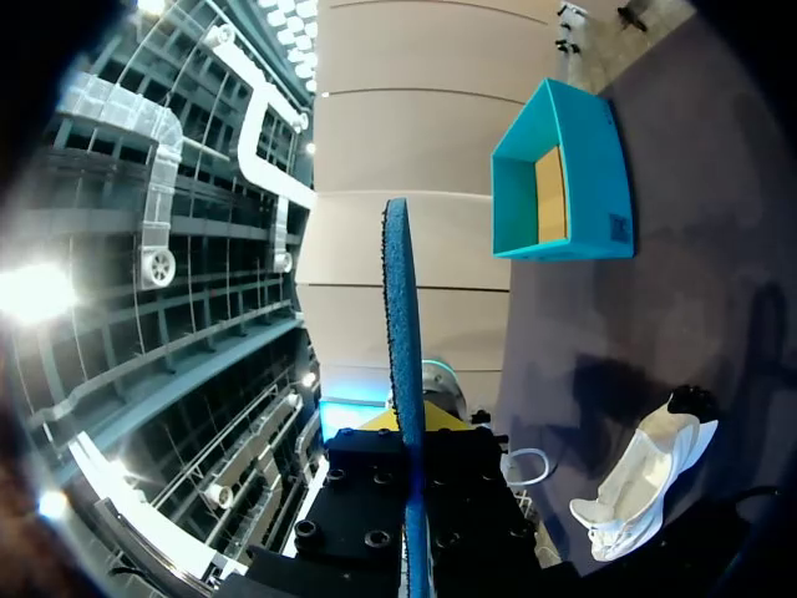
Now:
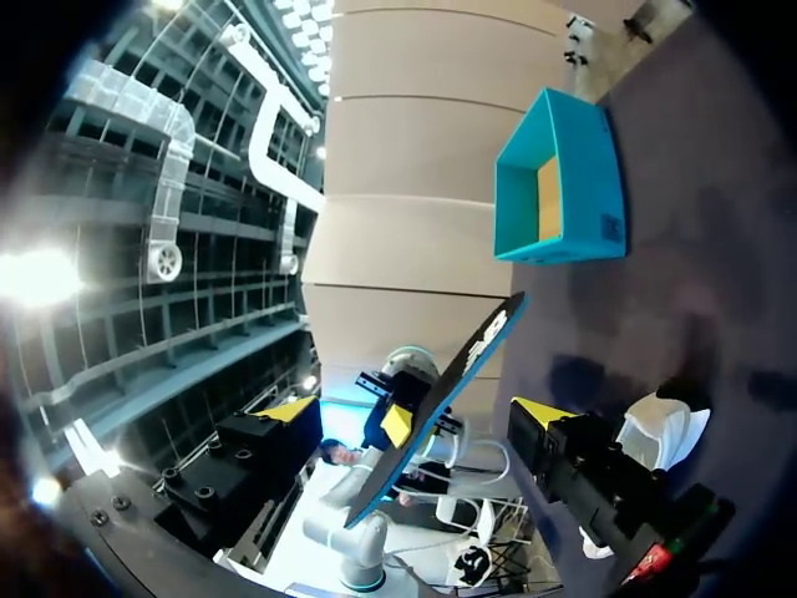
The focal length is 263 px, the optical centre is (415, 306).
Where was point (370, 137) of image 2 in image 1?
[360, 132]
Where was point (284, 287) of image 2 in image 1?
[279, 285]
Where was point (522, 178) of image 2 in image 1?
[519, 171]
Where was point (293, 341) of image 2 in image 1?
[290, 339]
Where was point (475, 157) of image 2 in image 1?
[468, 149]
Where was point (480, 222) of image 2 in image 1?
[476, 215]
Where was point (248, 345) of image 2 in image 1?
[246, 346]
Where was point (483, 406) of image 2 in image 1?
[487, 398]
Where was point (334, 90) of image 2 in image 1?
[321, 86]
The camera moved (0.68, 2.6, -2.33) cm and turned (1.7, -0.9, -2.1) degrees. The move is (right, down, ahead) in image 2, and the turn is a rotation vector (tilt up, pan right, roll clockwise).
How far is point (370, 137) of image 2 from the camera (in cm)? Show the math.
Match in image 1: (360, 132)
Lens distortion: too large to triangulate
Estimated depth ≈ 158.3 cm
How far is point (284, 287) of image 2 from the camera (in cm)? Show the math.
Match in image 1: (279, 285)
Lens distortion: too large to triangulate
Estimated depth ≈ 611.3 cm
